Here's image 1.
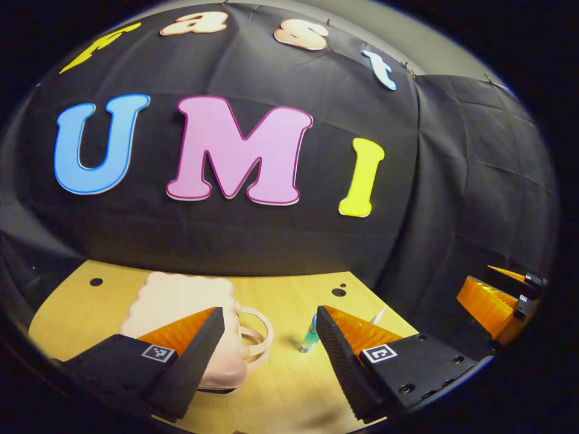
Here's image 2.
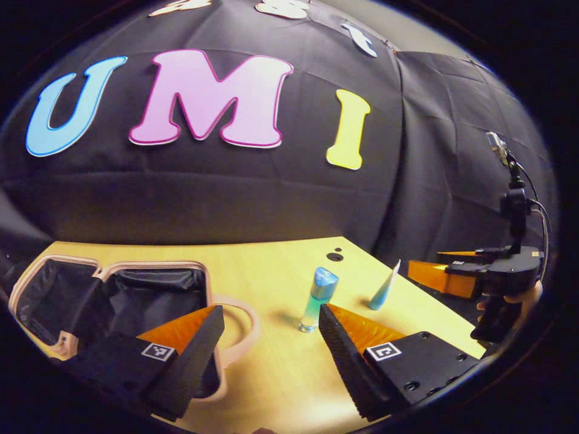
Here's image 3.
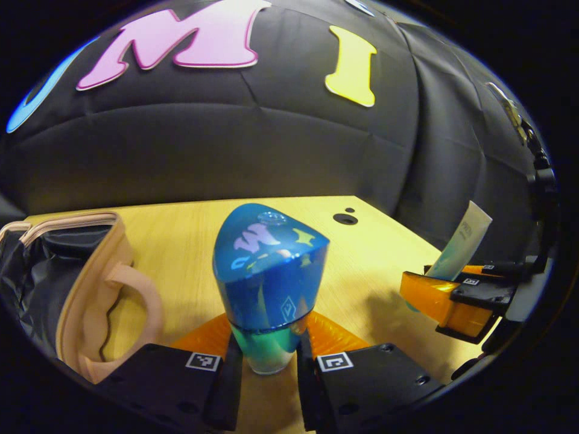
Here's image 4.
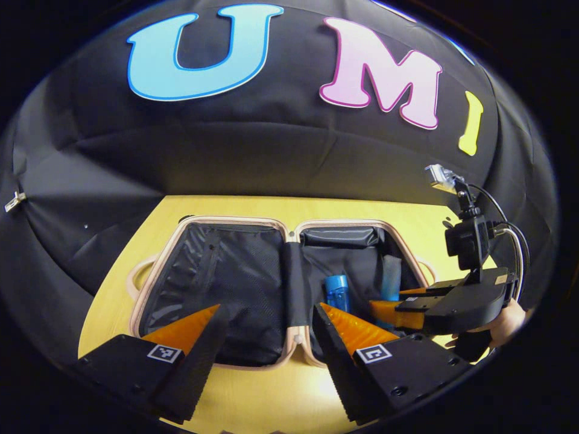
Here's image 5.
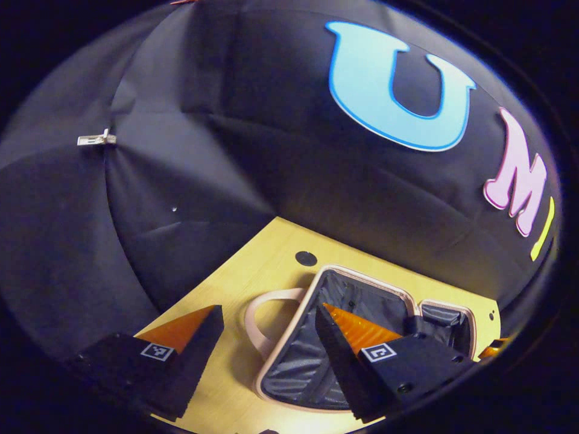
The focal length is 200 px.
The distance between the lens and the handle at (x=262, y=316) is 0.29 m.
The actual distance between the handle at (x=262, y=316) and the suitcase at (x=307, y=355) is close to 0.12 m.
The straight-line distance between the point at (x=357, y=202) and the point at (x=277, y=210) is 0.23 m.
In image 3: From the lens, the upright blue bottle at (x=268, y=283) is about 0.05 m away.
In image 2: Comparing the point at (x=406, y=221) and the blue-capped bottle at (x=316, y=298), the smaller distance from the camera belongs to the blue-capped bottle at (x=316, y=298).
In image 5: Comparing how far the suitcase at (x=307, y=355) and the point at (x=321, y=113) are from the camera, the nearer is the suitcase at (x=307, y=355).
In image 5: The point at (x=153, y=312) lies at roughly 0.36 m from the camera.
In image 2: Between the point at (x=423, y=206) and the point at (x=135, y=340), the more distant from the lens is the point at (x=423, y=206).
